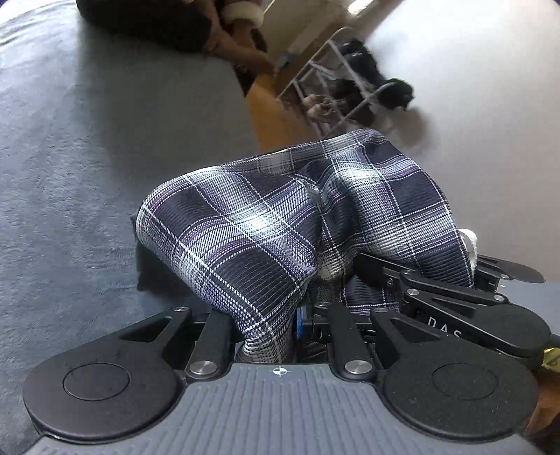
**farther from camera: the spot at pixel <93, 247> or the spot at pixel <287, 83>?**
the spot at pixel <287, 83>

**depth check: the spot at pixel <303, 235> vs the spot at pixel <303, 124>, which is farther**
the spot at pixel <303, 124>

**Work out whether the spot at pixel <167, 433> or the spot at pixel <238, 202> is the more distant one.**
the spot at pixel <238, 202>

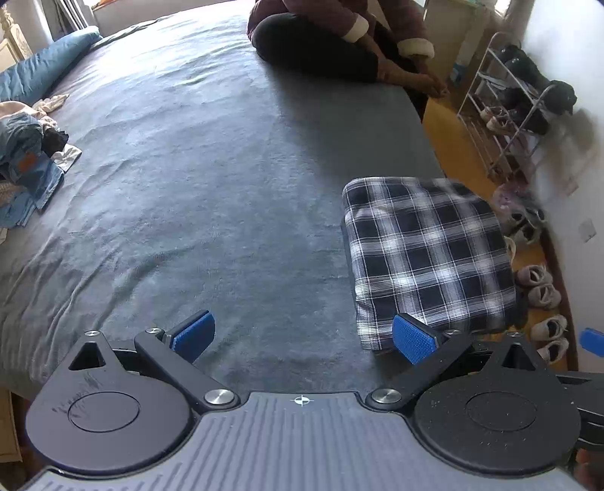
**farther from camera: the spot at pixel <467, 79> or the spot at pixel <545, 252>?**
the spot at pixel <467, 79>

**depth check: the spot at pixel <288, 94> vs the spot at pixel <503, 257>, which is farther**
the spot at pixel <288, 94>

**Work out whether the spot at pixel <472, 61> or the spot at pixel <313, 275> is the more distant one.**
the spot at pixel <472, 61>

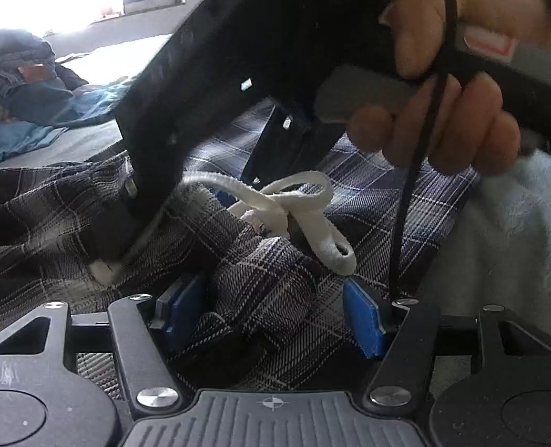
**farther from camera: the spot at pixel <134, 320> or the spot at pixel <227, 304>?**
the spot at pixel <227, 304>

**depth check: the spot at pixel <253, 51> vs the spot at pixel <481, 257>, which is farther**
the spot at pixel <481, 257>

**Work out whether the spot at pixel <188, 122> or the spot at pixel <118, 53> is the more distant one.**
the spot at pixel <118, 53>

